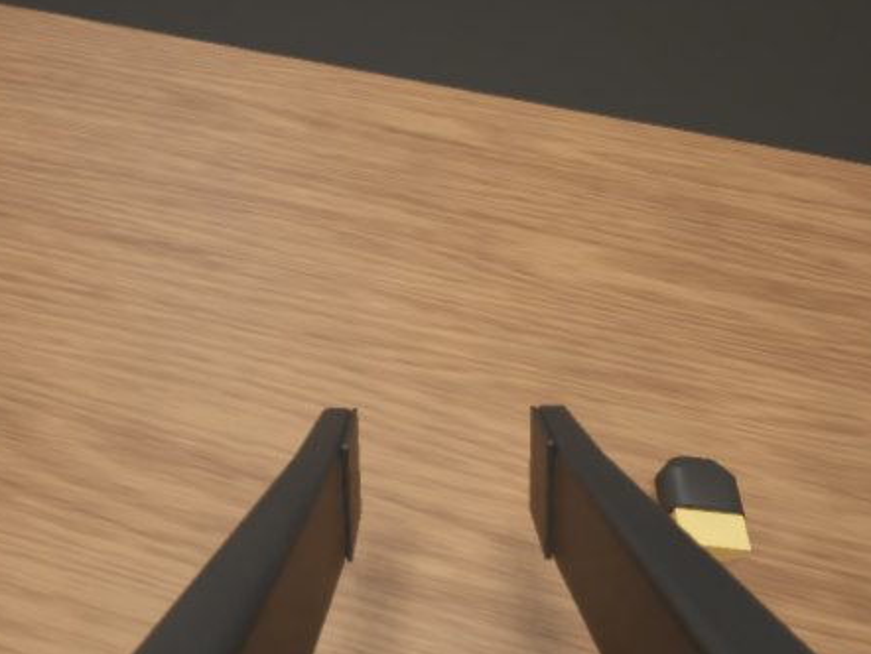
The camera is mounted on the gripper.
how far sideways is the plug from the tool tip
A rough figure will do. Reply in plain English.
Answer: Just about 3 inches right.
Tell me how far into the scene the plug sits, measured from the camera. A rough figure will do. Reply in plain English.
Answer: Roughly 9 inches from the viewpoint.
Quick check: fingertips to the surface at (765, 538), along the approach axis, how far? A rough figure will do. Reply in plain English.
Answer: Roughly 3 inches.
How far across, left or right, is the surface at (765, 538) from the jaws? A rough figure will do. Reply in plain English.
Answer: For the surface at (765, 538): 4 inches right.
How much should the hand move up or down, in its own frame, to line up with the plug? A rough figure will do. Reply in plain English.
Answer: Target offset 2 inches down.
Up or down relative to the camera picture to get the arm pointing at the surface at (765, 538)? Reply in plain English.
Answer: I'd say down.
